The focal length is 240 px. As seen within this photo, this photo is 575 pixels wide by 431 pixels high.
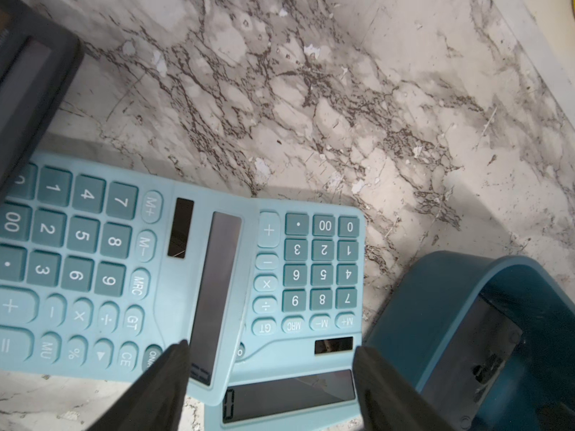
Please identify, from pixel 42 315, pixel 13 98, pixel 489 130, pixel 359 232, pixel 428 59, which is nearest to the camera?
pixel 13 98

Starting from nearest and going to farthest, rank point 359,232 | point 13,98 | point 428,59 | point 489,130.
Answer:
point 13,98 → point 359,232 → point 428,59 → point 489,130

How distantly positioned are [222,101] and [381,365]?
0.161 metres

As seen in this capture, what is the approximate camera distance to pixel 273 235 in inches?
6.50

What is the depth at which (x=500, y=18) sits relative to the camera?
0.777 feet

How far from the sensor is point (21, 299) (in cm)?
11.9

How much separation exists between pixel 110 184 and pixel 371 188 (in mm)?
187

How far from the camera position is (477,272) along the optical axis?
17.6cm

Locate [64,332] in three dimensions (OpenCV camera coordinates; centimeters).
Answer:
(-12.6, 6.2, 12.6)

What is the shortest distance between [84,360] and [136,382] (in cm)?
9.6

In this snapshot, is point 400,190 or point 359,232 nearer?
point 359,232

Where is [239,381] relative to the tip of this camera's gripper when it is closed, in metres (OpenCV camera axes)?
(-0.024, 0.049, 0.060)

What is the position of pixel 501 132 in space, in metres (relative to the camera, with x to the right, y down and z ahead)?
(0.209, -0.076, 0.255)

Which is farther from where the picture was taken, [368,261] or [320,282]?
[368,261]

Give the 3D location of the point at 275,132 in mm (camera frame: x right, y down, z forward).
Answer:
(-9, -56, 177)

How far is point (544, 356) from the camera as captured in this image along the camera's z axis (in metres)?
0.269

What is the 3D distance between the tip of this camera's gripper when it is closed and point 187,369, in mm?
36

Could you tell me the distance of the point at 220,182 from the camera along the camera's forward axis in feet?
0.547

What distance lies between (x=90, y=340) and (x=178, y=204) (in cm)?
8.9

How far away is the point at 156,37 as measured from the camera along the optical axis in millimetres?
144

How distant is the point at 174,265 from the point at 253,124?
10.2 centimetres

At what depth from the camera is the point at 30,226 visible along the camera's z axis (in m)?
0.117

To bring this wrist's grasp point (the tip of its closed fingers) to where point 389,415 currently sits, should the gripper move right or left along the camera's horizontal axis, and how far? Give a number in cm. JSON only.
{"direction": "right", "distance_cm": 3.4}

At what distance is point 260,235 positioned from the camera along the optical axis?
0.162 metres

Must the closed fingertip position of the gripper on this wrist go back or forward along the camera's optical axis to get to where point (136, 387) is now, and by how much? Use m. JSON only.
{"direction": "back", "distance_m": 0.026}

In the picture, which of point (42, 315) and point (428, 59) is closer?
point (42, 315)

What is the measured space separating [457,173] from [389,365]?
0.221 meters
